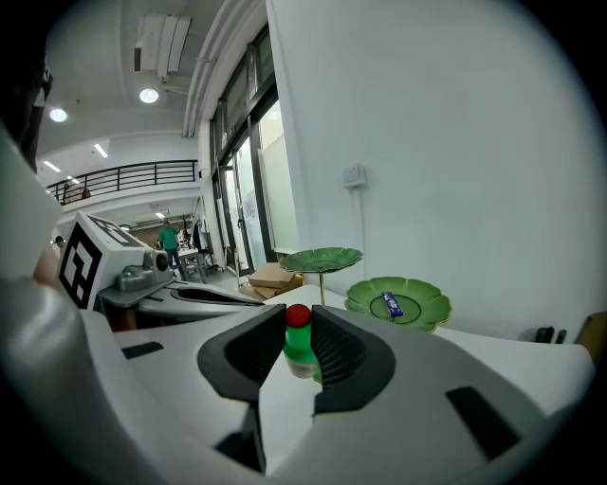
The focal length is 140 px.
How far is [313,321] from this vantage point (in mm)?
98

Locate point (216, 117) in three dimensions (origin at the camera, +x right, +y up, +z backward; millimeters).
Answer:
(-2300, 3293, -2881)

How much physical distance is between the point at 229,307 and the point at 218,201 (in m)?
4.082

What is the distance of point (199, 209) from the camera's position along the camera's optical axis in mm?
3710

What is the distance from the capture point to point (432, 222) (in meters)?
0.365

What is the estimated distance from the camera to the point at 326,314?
9.0 cm

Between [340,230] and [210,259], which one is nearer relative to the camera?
[340,230]

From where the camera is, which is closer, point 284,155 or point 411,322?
point 411,322

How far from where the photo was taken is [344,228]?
62.5 centimetres

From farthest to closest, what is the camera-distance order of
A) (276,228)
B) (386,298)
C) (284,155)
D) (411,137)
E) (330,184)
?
(276,228) → (284,155) → (330,184) → (411,137) → (386,298)

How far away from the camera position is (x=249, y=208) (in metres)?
1.987

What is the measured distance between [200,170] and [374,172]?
449.1 centimetres

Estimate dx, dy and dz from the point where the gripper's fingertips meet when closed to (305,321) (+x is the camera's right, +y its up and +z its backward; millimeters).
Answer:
(11, -10, 8)

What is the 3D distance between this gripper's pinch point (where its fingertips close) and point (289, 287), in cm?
68.3

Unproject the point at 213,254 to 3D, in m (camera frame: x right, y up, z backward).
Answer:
(-2.373, -0.446, -3.545)

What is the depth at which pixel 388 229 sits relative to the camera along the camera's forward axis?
486mm

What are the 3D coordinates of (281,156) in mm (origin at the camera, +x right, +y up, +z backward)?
(-199, 825, -1329)

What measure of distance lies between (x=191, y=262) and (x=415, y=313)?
4.080 m

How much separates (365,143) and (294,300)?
73.1cm

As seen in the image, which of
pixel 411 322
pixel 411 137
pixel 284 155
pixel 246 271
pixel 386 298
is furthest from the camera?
pixel 246 271

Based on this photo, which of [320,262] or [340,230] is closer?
[320,262]

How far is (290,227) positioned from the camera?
55.95 inches

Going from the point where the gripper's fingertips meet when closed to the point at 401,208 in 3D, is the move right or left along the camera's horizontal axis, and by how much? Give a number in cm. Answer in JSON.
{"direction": "right", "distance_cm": 36.0}

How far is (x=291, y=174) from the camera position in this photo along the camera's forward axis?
2.526 ft

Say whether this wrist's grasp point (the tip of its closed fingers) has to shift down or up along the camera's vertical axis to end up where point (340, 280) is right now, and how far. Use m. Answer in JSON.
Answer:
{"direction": "down", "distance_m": 0.163}

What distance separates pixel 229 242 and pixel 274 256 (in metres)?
1.725

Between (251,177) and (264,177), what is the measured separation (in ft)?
0.879
